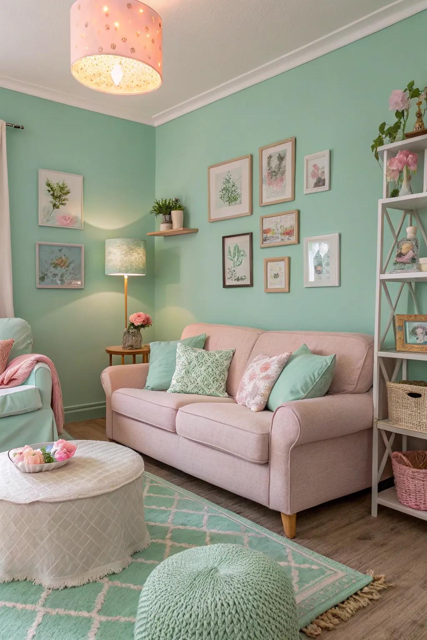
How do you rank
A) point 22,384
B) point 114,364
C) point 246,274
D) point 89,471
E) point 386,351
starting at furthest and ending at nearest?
point 114,364, point 246,274, point 22,384, point 386,351, point 89,471

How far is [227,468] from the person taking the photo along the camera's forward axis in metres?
2.65

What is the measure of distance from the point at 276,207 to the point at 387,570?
2.48 meters

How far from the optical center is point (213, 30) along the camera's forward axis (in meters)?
3.11

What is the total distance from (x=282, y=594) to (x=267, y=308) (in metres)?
2.47

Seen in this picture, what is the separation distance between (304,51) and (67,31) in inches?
61.4

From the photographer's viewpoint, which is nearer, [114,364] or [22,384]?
[22,384]

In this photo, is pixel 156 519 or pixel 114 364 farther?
pixel 114 364

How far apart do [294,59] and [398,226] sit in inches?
59.3

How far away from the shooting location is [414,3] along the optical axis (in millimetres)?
2750

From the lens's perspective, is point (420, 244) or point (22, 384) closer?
point (420, 244)

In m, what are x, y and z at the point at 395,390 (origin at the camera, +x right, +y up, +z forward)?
(0.92, -0.36, 2.49)

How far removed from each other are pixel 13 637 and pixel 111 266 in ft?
9.90

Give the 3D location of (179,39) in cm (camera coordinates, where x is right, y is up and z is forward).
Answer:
(-22, 182, 321)

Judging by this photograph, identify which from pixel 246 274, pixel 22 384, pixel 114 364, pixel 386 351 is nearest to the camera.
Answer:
pixel 386 351

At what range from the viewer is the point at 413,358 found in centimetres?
240

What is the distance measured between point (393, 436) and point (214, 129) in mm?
2852

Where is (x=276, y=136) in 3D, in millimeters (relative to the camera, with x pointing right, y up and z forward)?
(463, 1350, 3633)

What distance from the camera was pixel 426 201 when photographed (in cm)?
251

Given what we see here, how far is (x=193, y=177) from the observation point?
4.41 meters

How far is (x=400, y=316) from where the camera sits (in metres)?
2.53

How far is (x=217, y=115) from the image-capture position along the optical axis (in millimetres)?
4133

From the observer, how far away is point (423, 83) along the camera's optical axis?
277 cm
